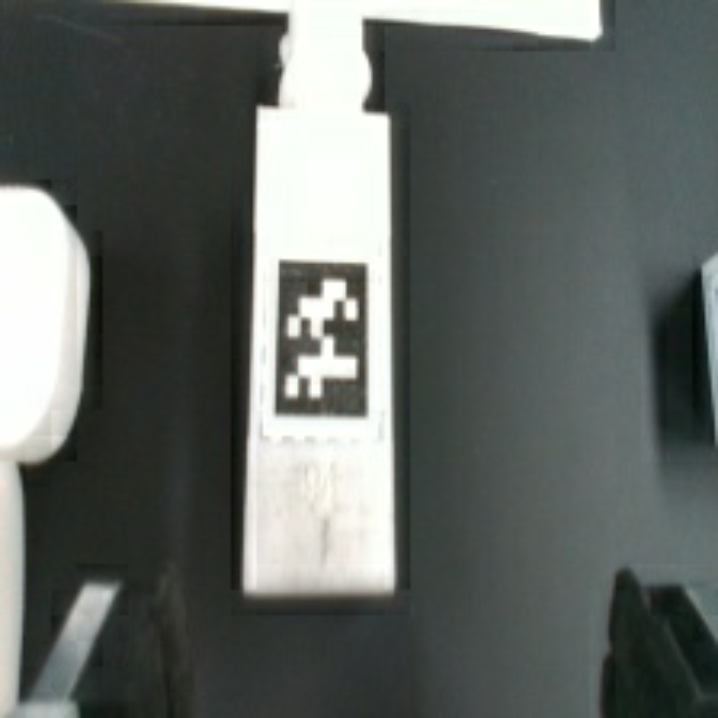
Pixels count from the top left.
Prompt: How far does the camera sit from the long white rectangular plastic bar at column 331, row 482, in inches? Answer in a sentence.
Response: Along the camera's viewing axis, the long white rectangular plastic bar at column 331, row 482 is 4.2 in out.

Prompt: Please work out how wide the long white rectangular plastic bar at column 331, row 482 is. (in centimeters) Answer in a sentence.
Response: The breadth of the long white rectangular plastic bar at column 331, row 482 is about 3.1 cm.

